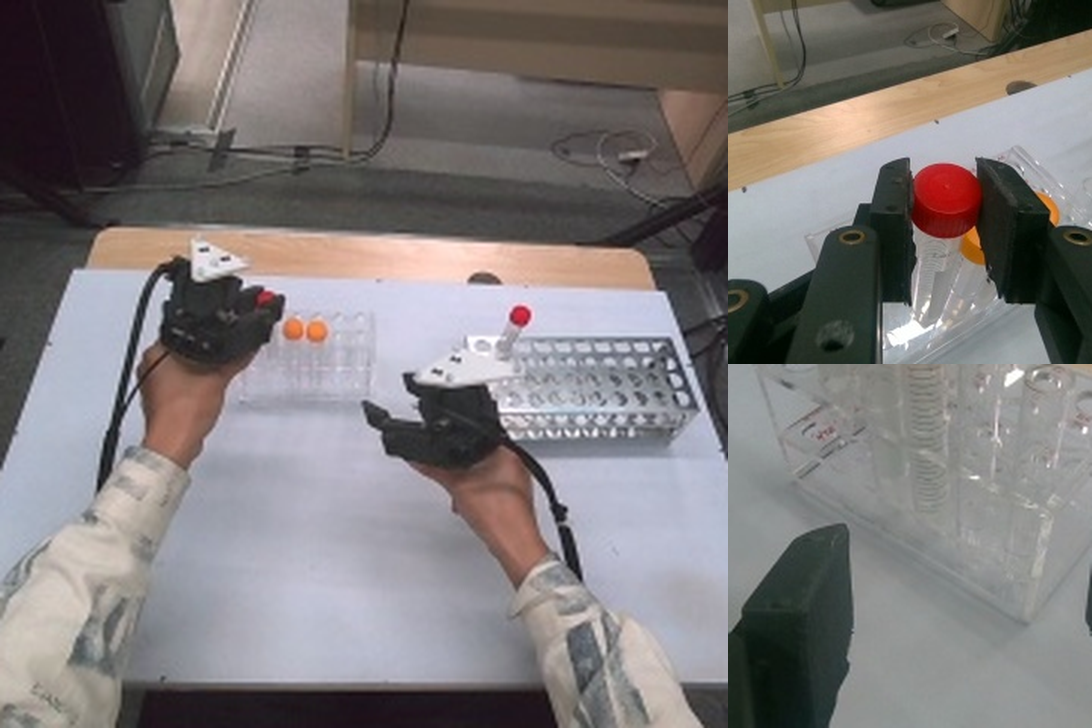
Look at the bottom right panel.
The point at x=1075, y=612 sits 21.4 cm from the camera.
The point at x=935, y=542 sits 22.8 cm from the camera.
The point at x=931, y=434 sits 18.6 cm from the camera.
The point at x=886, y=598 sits 22.4 cm from the camera.
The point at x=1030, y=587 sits 19.3 cm from the camera.
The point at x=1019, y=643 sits 20.5 cm from the camera.
